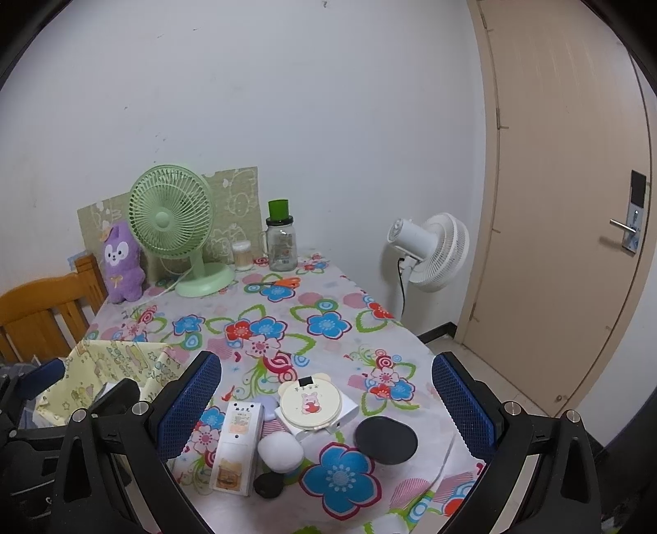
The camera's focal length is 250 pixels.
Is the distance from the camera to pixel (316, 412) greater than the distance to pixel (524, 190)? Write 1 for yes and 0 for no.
0

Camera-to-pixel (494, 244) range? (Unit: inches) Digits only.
40.9

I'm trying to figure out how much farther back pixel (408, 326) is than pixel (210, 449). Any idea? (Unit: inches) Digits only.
39.7

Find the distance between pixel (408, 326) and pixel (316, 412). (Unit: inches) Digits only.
42.5

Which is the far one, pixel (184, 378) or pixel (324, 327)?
pixel (324, 327)

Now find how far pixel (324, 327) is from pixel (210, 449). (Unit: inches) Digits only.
11.4

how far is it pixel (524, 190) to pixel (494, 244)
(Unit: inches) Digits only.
12.7

